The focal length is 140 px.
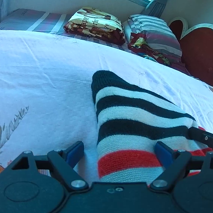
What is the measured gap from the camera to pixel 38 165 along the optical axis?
0.284ft

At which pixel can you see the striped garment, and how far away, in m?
(134, 122), 0.141 m

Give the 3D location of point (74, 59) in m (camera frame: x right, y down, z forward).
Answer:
(-0.065, -0.095, 0.266)

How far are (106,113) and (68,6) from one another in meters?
1.689

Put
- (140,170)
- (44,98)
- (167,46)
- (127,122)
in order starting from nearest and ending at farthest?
(140,170)
(127,122)
(44,98)
(167,46)

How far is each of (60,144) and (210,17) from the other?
1.840 m

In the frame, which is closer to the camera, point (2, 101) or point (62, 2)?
point (2, 101)

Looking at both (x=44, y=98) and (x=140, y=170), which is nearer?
(x=140, y=170)

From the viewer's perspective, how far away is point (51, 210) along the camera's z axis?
1.60 inches

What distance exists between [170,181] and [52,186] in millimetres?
59

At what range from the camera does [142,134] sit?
5.31 inches

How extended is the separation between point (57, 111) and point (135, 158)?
0.392ft

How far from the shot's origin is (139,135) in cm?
13.3

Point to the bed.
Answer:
[30,78]

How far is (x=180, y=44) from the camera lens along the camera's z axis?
1.390 meters

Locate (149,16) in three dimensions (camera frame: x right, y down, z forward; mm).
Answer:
(476, -1071, 1323)

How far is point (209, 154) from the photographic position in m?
0.076

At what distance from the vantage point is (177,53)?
114.5 centimetres

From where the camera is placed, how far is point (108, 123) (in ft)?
0.464
